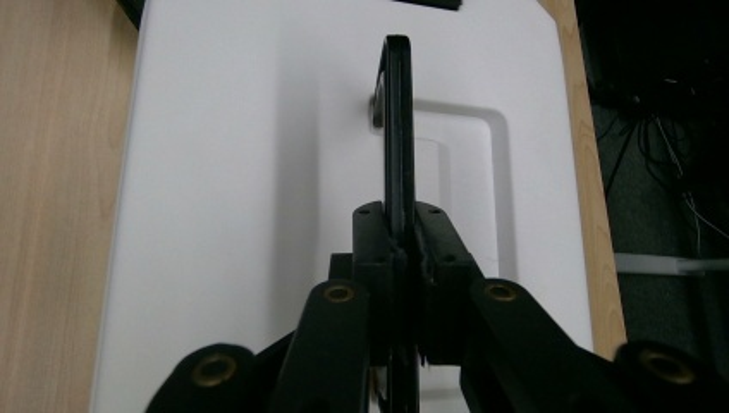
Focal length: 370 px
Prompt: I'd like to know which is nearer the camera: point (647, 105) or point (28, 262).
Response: point (28, 262)

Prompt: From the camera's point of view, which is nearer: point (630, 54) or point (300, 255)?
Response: point (300, 255)

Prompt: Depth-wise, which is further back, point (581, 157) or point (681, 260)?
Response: point (681, 260)

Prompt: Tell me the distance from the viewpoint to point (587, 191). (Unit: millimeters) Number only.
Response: 406

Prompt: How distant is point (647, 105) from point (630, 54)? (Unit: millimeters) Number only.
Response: 210

